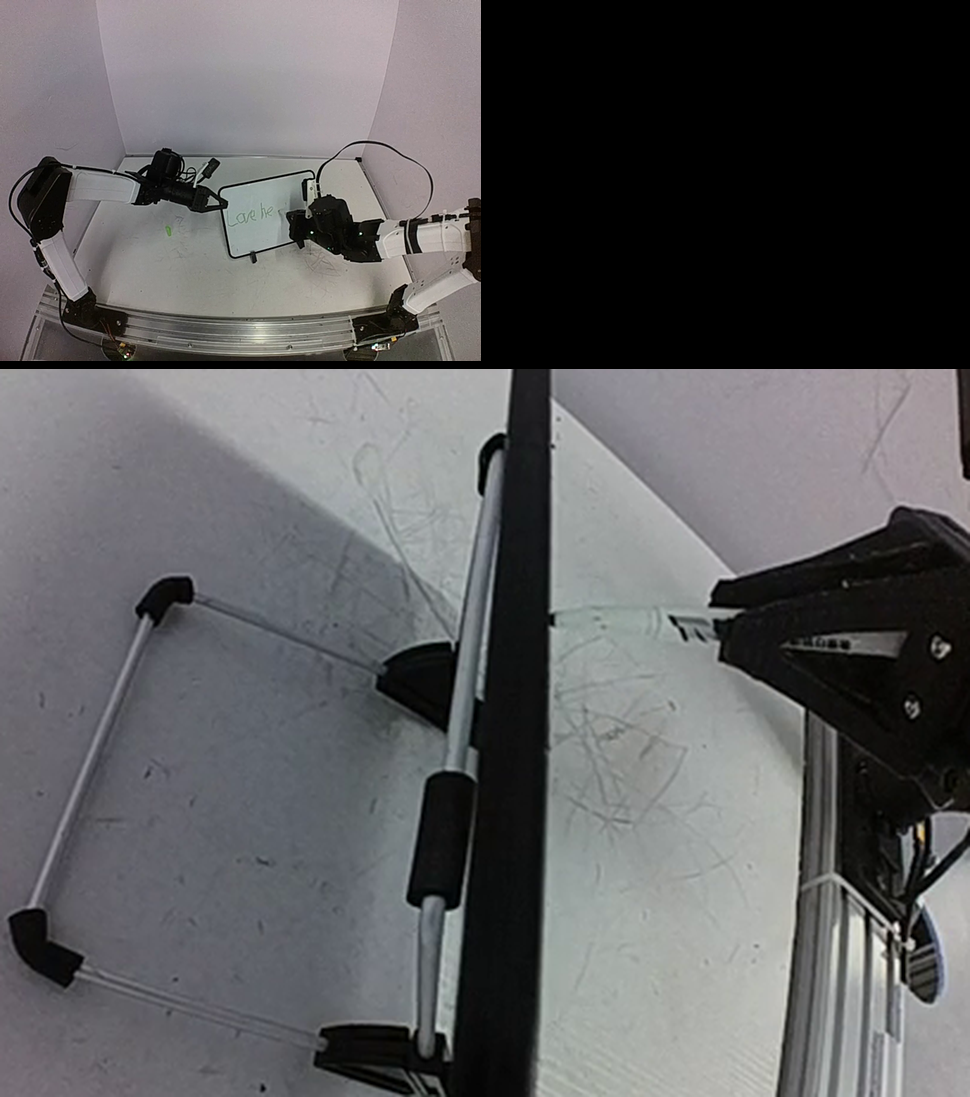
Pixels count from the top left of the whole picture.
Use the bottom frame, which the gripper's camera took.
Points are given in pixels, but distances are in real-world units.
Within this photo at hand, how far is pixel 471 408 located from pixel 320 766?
32.0 centimetres

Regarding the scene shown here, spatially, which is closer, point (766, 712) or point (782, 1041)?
point (782, 1041)

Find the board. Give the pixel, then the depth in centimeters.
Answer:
(519, 731), 7.3 centimeters

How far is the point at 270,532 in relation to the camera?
0.347m

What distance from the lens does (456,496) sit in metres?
0.451

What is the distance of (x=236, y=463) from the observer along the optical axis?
0.357 m

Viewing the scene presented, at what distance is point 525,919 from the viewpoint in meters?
0.067

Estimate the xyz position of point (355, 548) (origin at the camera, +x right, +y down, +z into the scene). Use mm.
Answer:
(-62, -88, 375)

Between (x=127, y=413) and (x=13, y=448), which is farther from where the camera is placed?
(x=127, y=413)

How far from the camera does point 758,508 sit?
2.108 ft

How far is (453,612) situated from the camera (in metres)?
0.398

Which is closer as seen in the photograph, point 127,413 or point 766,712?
point 127,413

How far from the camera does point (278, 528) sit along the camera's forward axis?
352mm

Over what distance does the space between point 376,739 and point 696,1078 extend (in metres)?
0.210

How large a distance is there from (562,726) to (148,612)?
0.679 ft

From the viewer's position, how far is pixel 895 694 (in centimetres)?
22.0

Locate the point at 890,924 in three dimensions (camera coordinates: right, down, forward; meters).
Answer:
(0.277, 0.130, 0.495)

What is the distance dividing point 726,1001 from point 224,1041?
252 mm
